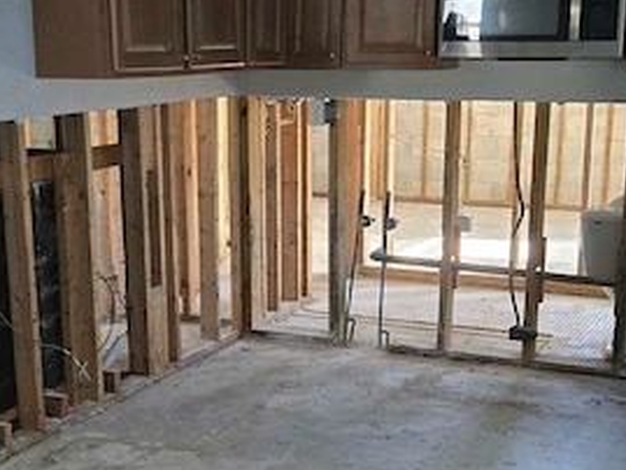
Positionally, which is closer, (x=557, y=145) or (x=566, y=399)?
(x=566, y=399)

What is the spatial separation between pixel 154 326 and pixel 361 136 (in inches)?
76.4

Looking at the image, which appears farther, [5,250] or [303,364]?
[303,364]

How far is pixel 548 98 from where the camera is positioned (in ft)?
17.5

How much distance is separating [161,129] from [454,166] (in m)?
1.56

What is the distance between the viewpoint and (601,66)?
17.1 feet

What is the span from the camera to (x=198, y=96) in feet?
18.3

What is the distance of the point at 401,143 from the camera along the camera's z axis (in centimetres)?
1025

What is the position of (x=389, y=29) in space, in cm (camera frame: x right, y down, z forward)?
(39, -103, 538)

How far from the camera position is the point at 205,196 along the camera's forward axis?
591cm

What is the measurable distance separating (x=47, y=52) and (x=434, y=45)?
1.96 m

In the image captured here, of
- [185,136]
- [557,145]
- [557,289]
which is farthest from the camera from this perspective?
[557,145]

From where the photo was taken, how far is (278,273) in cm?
679

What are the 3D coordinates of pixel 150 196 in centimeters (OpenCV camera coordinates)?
(-82, -19, 530)

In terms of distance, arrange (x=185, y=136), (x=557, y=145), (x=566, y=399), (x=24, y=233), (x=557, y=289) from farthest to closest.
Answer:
(x=557, y=145), (x=557, y=289), (x=185, y=136), (x=566, y=399), (x=24, y=233)

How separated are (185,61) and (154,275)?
48.4 inches

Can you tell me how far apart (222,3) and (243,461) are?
2191 mm

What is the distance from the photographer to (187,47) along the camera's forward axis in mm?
4792

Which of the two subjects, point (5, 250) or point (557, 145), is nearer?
point (5, 250)

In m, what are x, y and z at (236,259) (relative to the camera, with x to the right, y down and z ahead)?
(-0.45, 0.15, 6.16)

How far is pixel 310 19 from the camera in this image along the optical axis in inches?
218

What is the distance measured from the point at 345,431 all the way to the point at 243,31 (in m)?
2.05

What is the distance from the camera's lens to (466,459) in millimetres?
4300
